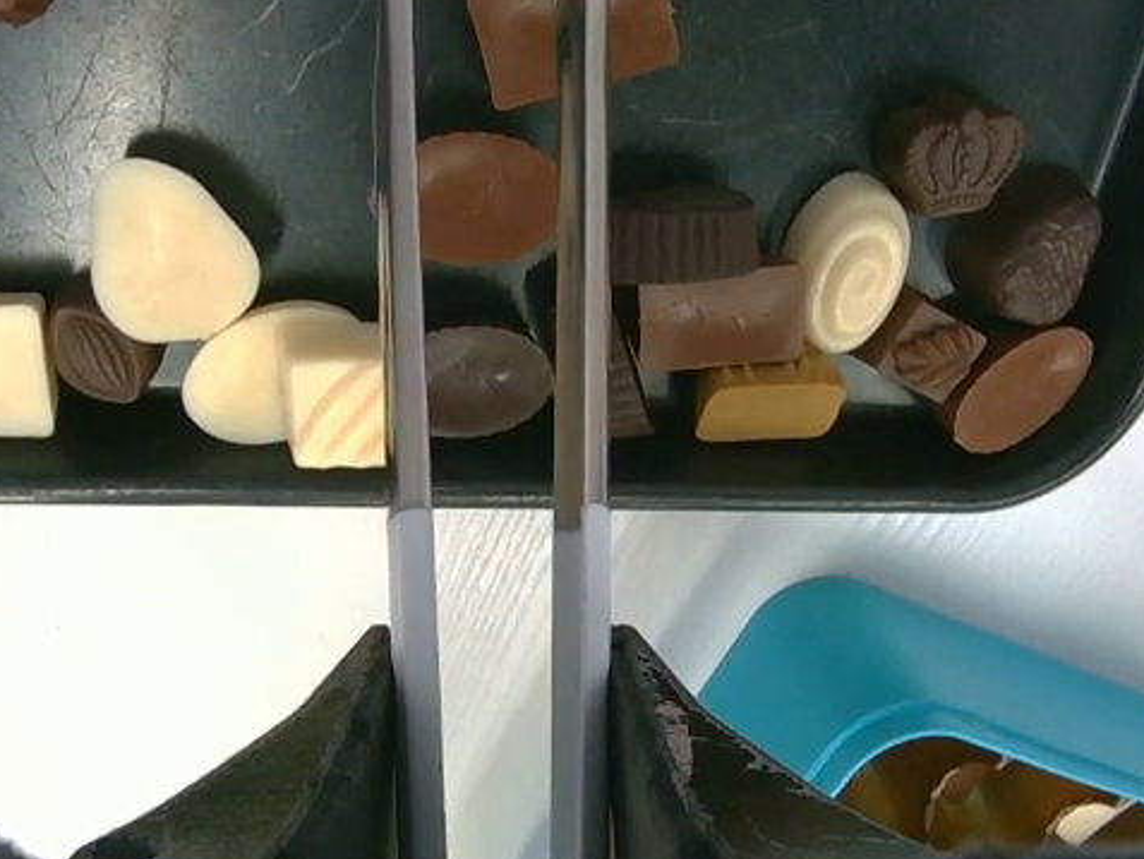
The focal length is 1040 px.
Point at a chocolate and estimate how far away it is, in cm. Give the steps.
Position in the image: (1020, 245)
Edges: (996, 314), (1052, 166)
Size in the image = √((1052 − 996)² + (314 − 166)²) = 158 px
Real size ≈ 3.4 cm
Depth = focal length × real size / size in the image = 1040 × 3.4 / 158 = 22.4 cm
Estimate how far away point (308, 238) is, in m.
0.212
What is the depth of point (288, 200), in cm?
20.8
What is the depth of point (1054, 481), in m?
0.242
